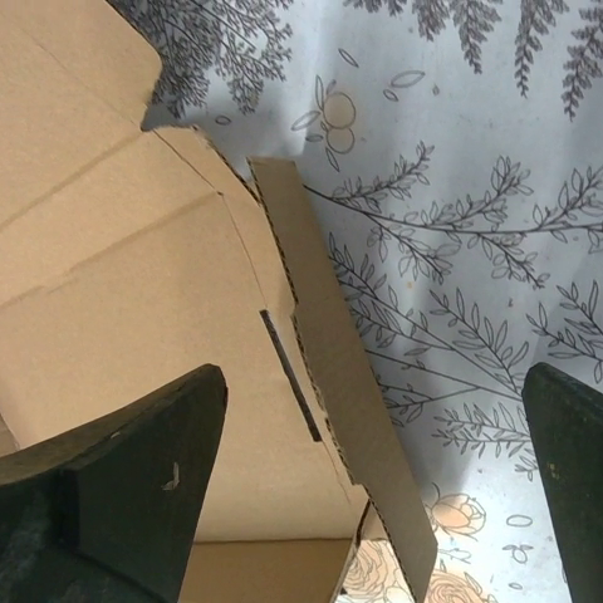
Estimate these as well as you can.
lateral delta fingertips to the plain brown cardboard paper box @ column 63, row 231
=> Close to 11.9 cm to the left.
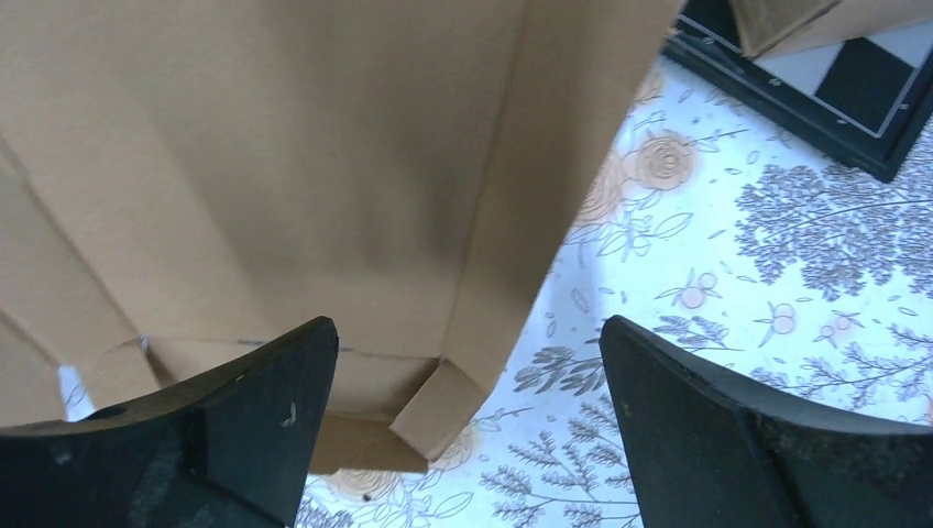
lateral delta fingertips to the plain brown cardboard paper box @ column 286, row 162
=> Close to 5.1 cm to the left.
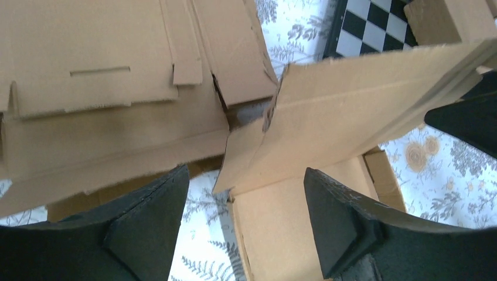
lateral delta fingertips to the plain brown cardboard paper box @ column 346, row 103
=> Close to 7.1 cm to the right.
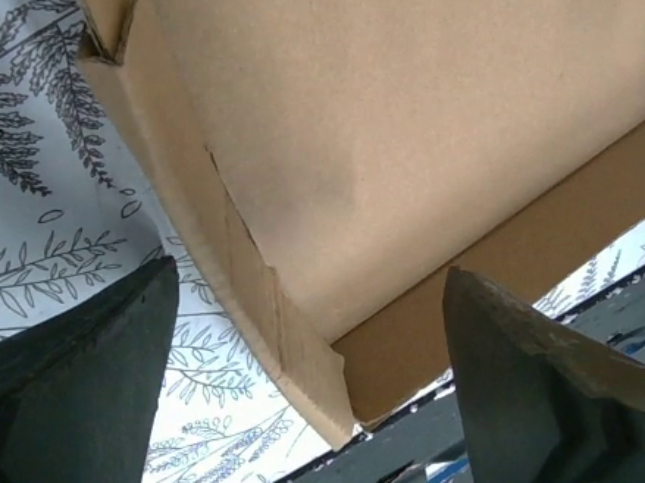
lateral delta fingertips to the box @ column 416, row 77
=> Close to 2.7 cm to the right.
